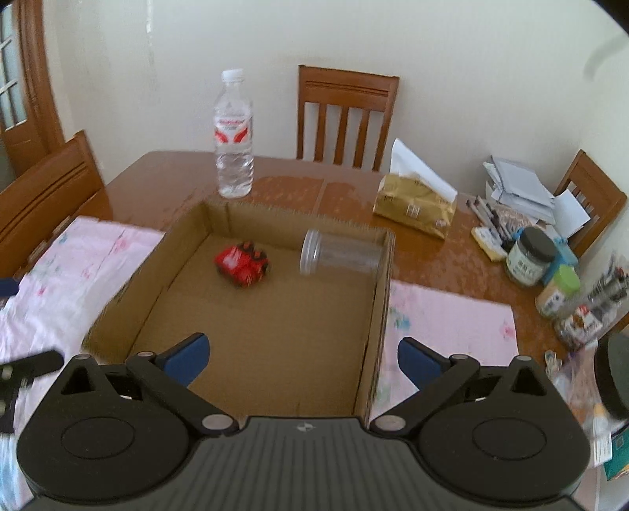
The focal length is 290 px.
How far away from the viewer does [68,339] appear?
27.6 cm

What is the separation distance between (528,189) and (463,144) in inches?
13.67

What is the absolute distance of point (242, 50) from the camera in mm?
935

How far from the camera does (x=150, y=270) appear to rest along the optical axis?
0.951 feet

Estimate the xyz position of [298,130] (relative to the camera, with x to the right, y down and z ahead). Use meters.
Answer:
(-0.026, -0.563, 1.094)

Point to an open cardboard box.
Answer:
(373, 314)

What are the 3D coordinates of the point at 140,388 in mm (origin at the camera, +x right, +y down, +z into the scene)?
(-48, 35, 72)

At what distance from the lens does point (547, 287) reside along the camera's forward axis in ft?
1.086

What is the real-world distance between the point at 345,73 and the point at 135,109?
108.7 centimetres

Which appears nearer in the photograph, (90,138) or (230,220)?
(230,220)

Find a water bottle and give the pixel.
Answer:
[234, 135]

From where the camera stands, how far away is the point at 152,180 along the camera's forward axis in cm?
53.8

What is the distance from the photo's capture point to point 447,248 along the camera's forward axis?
432mm

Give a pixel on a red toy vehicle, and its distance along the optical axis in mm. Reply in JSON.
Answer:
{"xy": [243, 267], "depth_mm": 327}

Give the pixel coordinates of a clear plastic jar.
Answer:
(340, 253)

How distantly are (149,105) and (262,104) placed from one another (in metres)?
0.617

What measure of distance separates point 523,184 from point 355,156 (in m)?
0.700

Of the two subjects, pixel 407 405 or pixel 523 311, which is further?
pixel 523 311

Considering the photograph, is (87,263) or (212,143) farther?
(212,143)

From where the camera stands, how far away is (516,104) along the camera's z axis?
82.6 cm

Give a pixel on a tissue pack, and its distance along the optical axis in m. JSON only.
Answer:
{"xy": [416, 200], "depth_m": 0.425}

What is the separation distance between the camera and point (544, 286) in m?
0.376
